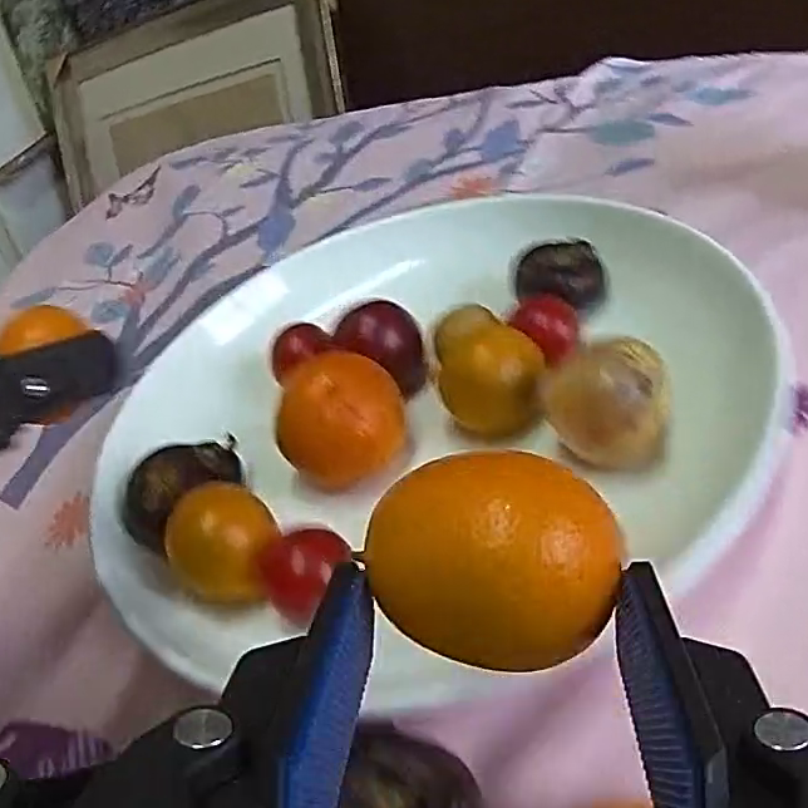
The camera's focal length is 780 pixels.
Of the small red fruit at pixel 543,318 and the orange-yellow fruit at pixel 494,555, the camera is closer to the orange-yellow fruit.
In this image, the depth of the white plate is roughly 28.9 centimeters.
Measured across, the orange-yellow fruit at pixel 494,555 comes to 4.1 centimeters.
